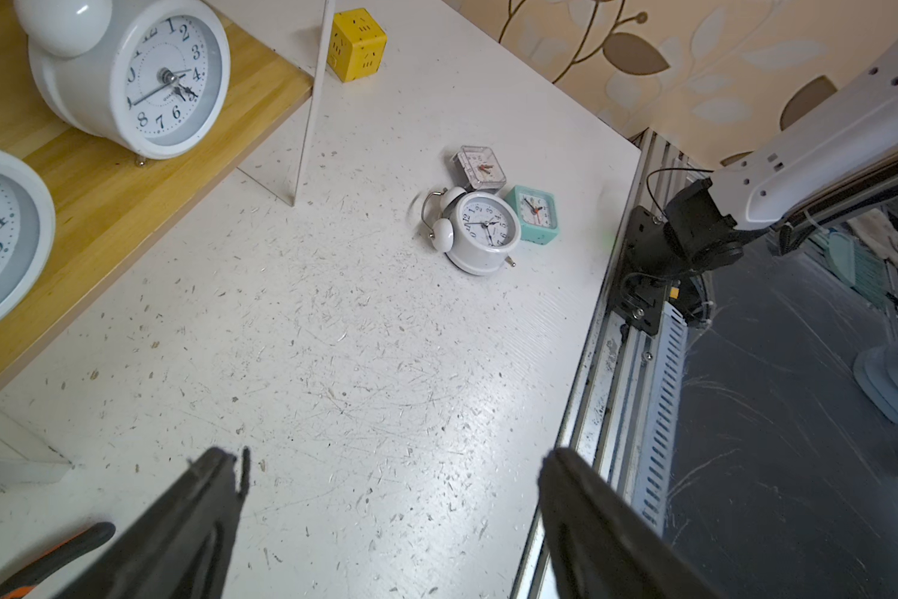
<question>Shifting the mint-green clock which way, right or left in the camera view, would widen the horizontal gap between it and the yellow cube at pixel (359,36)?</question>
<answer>right</answer>
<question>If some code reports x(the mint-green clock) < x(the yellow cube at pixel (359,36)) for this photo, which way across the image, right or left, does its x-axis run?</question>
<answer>left</answer>
